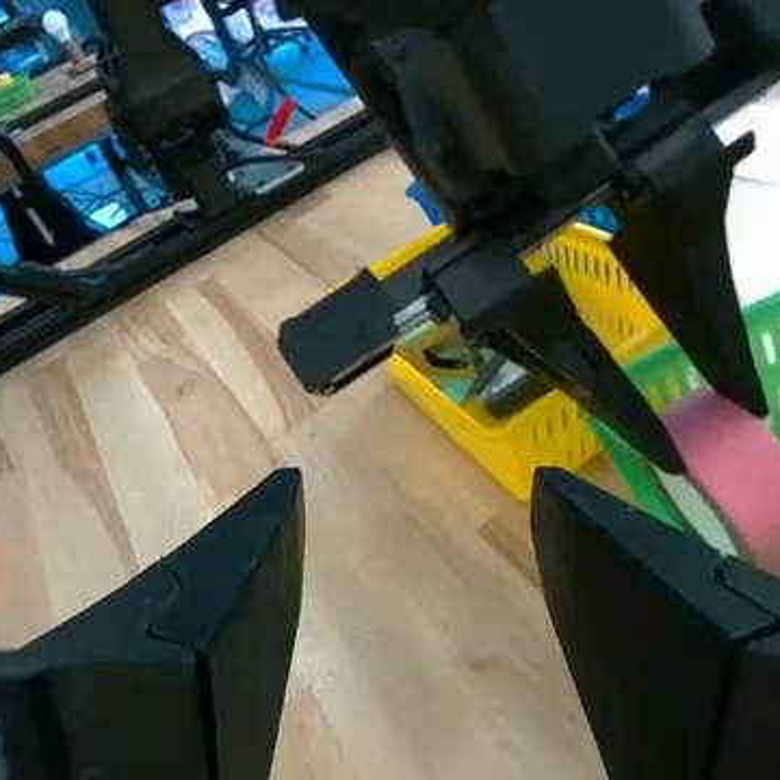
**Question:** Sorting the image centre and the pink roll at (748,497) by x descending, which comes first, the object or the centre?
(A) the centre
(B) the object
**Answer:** B

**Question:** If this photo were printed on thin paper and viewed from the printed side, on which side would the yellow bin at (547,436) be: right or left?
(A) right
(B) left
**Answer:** A

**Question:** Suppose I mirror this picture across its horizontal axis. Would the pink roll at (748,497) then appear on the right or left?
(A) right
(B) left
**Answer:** A

